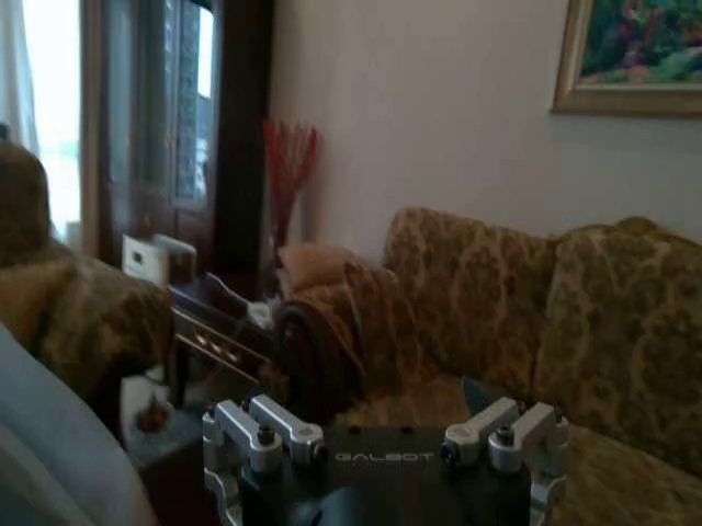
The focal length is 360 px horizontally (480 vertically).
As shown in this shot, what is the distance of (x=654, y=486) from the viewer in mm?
1013

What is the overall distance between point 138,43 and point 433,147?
7.781 ft

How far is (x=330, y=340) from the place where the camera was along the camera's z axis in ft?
4.090

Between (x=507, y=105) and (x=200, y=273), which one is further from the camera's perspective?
(x=200, y=273)

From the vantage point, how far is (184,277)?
2112mm

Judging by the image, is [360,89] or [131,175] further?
[131,175]

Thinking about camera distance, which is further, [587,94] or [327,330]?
[587,94]

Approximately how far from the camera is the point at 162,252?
201.3 centimetres

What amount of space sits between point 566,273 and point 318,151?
1.557 meters

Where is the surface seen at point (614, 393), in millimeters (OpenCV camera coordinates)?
(924, 344, 1279)

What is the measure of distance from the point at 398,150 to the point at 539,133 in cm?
72.9

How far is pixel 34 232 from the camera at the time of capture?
1.312 metres

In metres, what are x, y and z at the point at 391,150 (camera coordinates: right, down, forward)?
(0.195, -0.514, 2.098)

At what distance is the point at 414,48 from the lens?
2.008 metres

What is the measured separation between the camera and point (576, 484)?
951 millimetres

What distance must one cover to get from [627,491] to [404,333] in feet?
2.456

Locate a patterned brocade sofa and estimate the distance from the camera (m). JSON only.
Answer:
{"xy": [514, 318], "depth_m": 1.480}

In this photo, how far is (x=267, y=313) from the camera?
5.067ft
